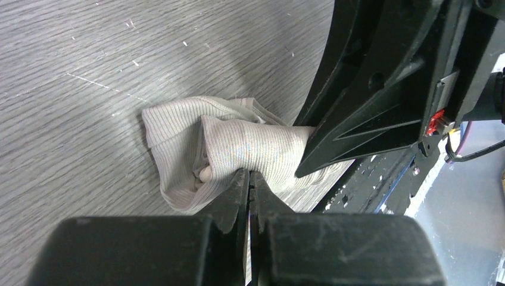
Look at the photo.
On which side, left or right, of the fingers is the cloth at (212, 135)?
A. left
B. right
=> A.
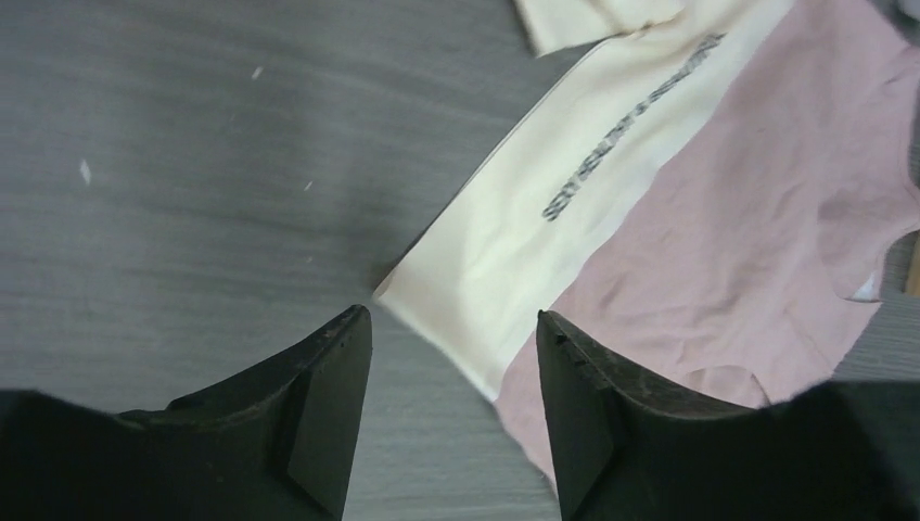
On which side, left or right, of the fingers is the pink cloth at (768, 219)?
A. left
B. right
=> B.
